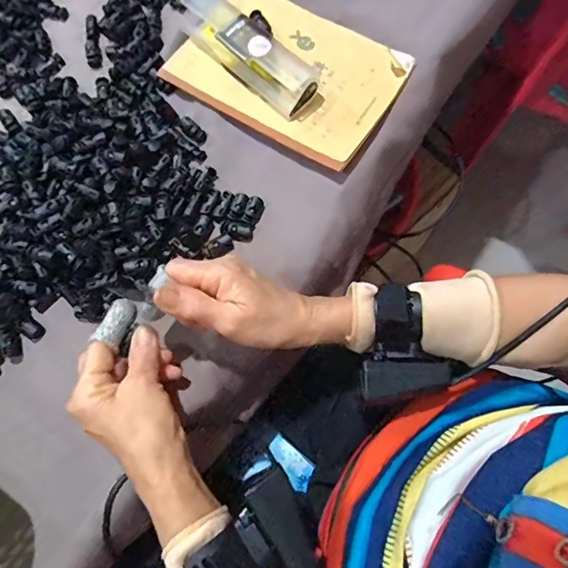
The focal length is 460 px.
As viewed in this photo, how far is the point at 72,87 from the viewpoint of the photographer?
460 millimetres

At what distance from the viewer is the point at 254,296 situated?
33.4 cm

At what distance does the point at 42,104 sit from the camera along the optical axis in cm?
44.9

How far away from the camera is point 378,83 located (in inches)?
17.26

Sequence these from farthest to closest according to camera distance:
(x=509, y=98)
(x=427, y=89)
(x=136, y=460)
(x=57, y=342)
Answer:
(x=509, y=98) → (x=427, y=89) → (x=57, y=342) → (x=136, y=460)

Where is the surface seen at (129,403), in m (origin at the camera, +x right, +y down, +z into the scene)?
(-0.100, 0.078, 0.307)

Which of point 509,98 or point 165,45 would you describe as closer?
point 165,45

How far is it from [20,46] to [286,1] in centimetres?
27.2

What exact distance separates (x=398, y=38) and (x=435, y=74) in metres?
0.060

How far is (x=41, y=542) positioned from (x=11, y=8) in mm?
504

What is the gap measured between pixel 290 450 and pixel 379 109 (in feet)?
1.179

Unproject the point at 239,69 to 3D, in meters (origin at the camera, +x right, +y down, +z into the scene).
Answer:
(-0.043, -0.207, 0.448)

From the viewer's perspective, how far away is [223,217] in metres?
0.412

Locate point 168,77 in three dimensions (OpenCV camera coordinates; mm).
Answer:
(-111, -201, 453)

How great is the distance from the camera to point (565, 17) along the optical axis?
556mm

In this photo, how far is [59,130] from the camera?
0.426 meters

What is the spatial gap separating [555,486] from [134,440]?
0.243 meters

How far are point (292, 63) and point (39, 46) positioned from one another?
266mm

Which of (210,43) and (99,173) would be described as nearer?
(99,173)

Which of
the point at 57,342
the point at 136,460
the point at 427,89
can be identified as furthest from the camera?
the point at 427,89

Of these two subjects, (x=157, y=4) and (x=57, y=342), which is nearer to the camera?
(x=57, y=342)

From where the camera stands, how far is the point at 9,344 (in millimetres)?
385

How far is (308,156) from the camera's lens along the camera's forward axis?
0.422m
